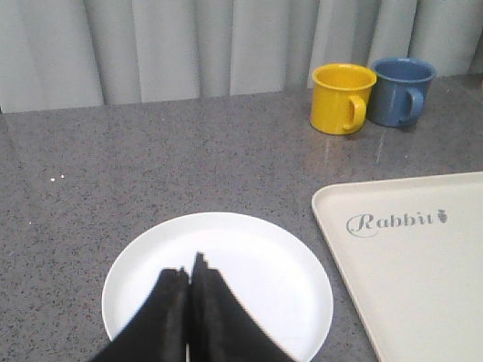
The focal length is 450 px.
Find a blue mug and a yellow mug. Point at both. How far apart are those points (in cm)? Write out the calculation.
Blue mug: at (405, 77), depth ≈ 58.7 cm
Yellow mug: at (342, 90), depth ≈ 53.8 cm
Difference in the image plane ≈ 10.1 cm
Depth difference = 58.7 − 53.8 = 4.9 cm
Total distance = √(difference in the image plane² + depth difference²) = √(10.1² + 4.9²) = 11.2 cm
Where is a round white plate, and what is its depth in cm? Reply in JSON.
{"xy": [279, 282], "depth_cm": 39.3}
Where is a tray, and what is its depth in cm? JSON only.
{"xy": [405, 237], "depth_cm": 42.1}
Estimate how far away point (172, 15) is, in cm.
60.7
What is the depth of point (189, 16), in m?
0.61
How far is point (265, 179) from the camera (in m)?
0.51
